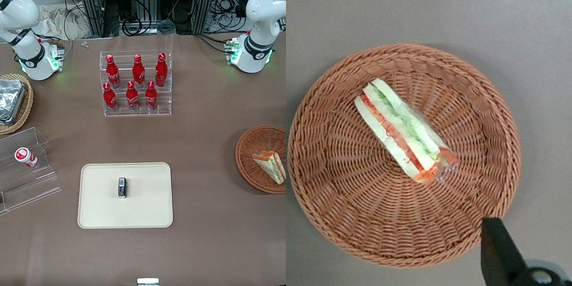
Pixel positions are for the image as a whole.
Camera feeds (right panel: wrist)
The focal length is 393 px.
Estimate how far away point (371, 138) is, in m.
0.524
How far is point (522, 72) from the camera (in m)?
0.525
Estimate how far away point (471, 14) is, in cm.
51.4
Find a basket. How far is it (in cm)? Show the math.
Location: (327, 149)
Opposite edges: (323, 235), (483, 75)
Size in the image = √((483 − 323)² + (235 − 75)²) = 226 px
Actual size ≈ 29.3 cm
Depth = focal length × actual size ÷ size in the image = 393 × 29.3 ÷ 226 = 51.0 cm
